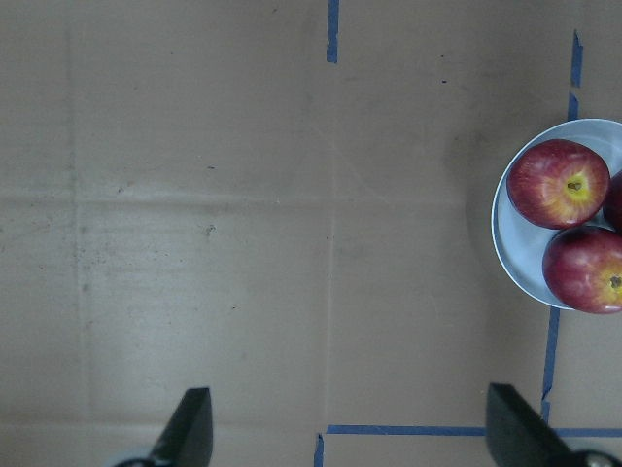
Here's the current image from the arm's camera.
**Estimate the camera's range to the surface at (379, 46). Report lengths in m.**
0.425 metres

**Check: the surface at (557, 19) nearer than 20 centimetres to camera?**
no

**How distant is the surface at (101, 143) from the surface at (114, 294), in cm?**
14.8 centimetres

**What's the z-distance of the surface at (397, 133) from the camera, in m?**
0.435 metres

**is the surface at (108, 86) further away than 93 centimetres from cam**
no

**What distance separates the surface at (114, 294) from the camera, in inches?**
17.7 inches

